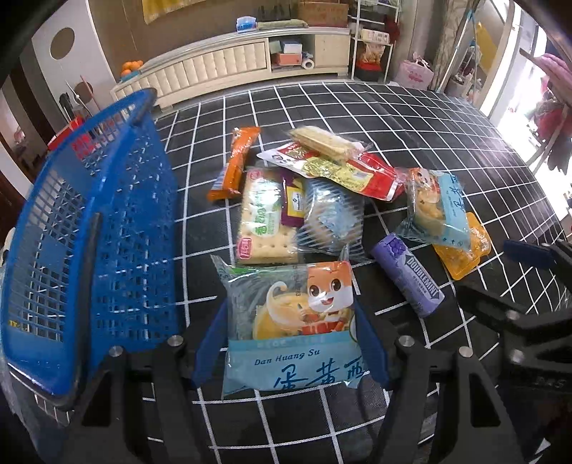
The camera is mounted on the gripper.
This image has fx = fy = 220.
distance camera pixel <385, 79>
Use mm. Digits only.
1230

Which is at less depth: pixel <268, 334> or pixel <419, 117>?
pixel <268, 334>

Tell which is farther away: pixel <478, 239> or pixel <262, 317>.
pixel <478, 239>

Find the real distance, not the image one, between pixel <262, 317> and pixel <268, 334>. Use mm. Digits only.
9

